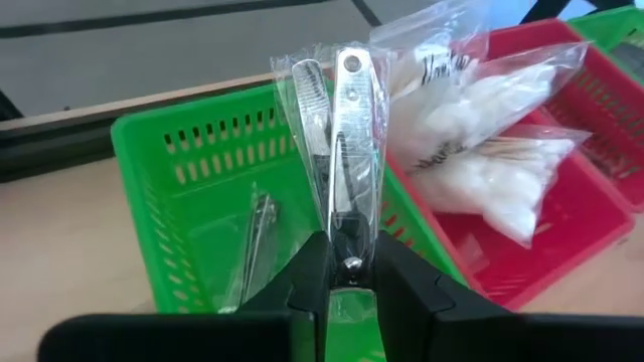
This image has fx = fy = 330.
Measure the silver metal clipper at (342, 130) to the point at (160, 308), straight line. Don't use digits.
nine centimetres
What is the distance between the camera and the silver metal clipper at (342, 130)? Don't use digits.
ten centimetres
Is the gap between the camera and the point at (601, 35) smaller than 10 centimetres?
no
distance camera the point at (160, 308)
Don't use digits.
eleven centimetres
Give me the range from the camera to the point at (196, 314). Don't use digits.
three centimetres
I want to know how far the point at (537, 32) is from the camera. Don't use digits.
twenty-seven centimetres
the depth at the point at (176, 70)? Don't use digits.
one hundred forty-three centimetres
